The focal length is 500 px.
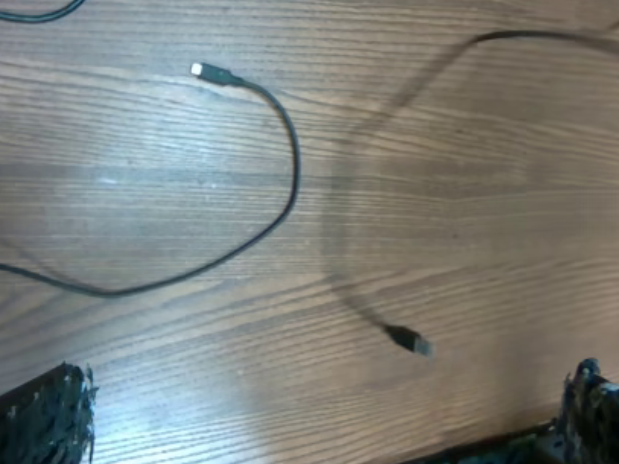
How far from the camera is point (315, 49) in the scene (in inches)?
17.01

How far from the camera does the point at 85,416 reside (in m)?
0.098

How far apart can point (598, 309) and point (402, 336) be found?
0.307 metres

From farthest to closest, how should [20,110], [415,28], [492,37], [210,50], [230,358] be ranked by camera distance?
[492,37], [415,28], [230,358], [210,50], [20,110]

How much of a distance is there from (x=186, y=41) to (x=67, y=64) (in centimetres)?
8.8

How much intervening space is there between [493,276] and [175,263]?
34.3 centimetres

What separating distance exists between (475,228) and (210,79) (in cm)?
31.2

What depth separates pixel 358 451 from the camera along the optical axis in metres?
0.495

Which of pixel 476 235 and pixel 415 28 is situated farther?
pixel 476 235

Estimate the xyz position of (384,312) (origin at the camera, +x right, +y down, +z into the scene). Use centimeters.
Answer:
(7.4, 8.0, 49.0)

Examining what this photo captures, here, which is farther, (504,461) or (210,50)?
(504,461)

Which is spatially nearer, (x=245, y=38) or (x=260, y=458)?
(x=245, y=38)

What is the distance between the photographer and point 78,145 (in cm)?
36.6

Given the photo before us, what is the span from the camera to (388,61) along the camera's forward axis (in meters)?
0.463

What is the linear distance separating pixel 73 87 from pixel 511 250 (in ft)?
1.511

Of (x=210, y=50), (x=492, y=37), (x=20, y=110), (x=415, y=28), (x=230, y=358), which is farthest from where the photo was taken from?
(x=492, y=37)

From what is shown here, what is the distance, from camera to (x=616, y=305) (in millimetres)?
638

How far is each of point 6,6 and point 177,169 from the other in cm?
15.6

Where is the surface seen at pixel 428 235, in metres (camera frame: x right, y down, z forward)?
(0.122, 0.003, 0.502)

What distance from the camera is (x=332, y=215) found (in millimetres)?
456

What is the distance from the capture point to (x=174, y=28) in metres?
0.384

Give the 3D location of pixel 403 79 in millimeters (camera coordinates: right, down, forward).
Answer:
(92, -147, 471)

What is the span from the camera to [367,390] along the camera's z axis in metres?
0.492
